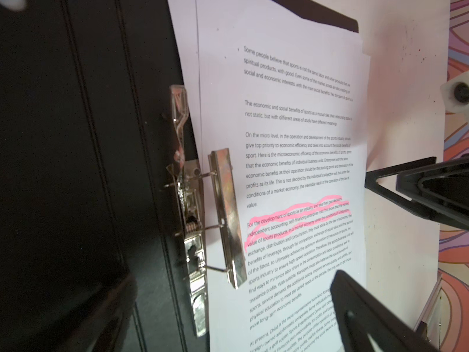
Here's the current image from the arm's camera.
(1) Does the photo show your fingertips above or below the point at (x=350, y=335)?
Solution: The fingertips appear above the point at (x=350, y=335) in the photo.
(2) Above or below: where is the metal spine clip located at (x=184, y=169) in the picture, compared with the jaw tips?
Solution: In the picture, the metal spine clip located at (x=184, y=169) is above the jaw tips.
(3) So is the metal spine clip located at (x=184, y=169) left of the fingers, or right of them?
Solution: Left!
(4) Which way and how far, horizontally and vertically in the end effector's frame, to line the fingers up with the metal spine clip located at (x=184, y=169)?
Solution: It's 0.023 m to the left and 0.041 m up in the gripper's frame.
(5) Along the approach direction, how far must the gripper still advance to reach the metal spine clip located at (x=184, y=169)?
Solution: Close to 0.036 m.
